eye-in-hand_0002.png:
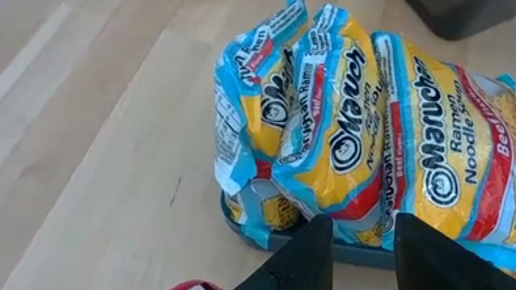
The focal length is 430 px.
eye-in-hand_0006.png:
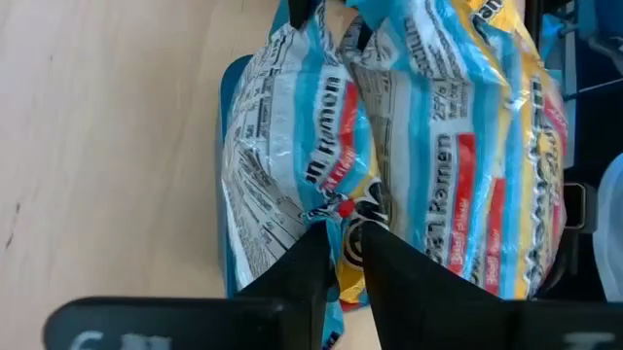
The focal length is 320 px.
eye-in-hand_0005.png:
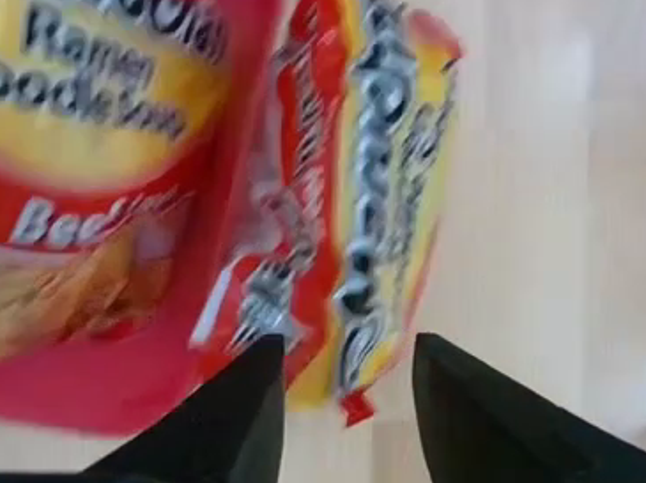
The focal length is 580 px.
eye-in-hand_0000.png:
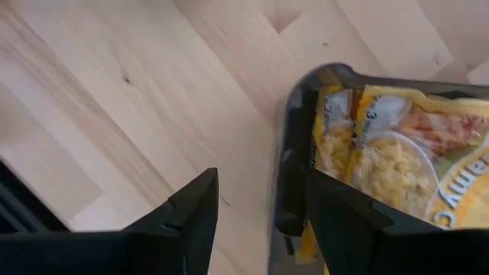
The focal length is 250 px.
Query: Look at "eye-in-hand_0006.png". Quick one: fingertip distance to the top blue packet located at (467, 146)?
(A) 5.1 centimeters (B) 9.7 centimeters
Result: (A) 5.1 centimeters
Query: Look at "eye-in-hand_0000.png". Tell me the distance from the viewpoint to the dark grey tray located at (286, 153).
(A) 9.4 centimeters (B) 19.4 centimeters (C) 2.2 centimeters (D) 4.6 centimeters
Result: (B) 19.4 centimeters
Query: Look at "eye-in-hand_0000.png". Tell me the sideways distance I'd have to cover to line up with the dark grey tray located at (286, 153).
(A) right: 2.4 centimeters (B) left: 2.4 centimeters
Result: (A) right: 2.4 centimeters
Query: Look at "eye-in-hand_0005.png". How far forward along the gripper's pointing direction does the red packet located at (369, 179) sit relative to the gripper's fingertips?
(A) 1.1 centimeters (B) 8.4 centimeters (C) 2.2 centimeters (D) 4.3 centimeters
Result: (C) 2.2 centimeters
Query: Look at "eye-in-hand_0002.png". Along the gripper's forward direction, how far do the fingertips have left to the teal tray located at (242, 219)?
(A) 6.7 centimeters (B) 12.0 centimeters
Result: (B) 12.0 centimeters
